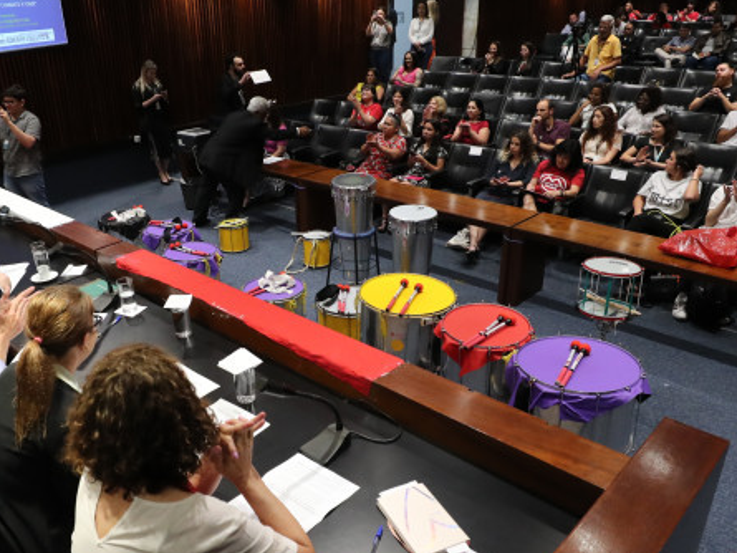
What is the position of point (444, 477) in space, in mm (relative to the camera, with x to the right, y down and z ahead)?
(213, 590, 1901)

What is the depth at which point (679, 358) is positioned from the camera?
429 cm

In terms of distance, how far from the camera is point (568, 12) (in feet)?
64.1

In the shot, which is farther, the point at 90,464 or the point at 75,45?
the point at 75,45

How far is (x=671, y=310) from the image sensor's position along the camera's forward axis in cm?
494

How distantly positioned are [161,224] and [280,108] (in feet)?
23.9

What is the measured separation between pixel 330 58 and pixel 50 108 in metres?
5.69

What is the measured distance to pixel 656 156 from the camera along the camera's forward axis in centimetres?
578

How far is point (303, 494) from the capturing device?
5.92ft

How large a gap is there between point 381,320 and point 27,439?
188 cm

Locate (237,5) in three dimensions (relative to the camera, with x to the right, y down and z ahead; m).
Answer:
(-2.27, -4.59, 10.99)

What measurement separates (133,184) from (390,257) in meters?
3.88

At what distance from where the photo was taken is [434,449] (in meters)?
2.02

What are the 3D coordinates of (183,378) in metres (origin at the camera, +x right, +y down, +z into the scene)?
(-0.40, 0.22, 1.35)

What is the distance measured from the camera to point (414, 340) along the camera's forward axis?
3.23 m

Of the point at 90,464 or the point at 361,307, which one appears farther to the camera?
the point at 361,307

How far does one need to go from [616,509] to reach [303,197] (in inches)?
189

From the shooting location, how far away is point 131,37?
385 inches

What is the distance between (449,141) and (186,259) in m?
3.28

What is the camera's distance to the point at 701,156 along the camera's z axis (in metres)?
5.45

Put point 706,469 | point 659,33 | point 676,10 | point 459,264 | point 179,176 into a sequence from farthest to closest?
point 676,10 > point 659,33 > point 179,176 > point 459,264 > point 706,469

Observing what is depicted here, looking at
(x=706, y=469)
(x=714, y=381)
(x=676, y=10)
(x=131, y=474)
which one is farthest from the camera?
(x=676, y=10)

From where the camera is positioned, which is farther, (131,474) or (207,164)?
(207,164)
